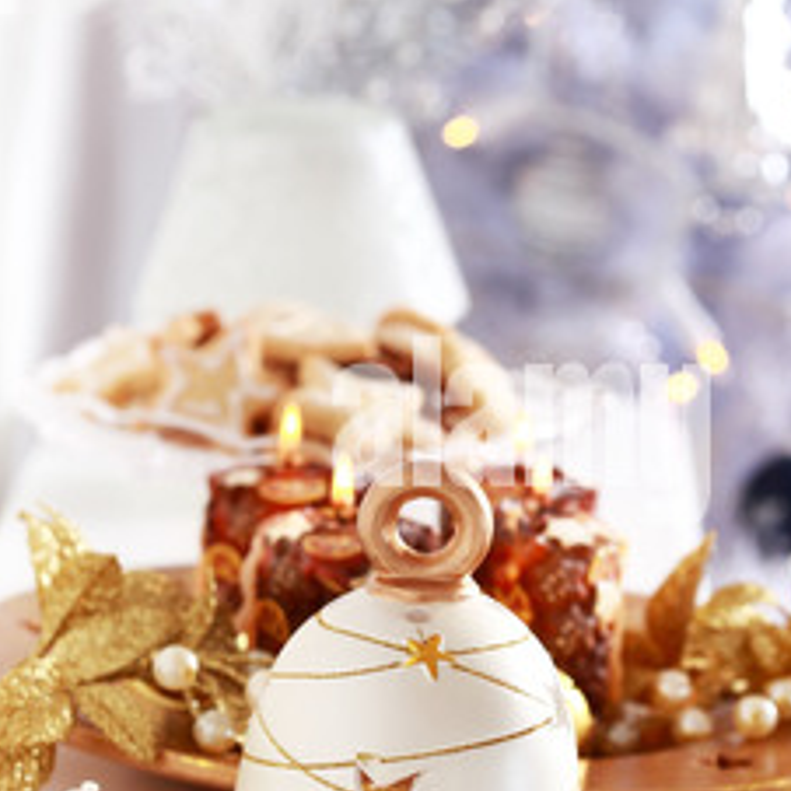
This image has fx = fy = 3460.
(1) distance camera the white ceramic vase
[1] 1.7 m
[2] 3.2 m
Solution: 1
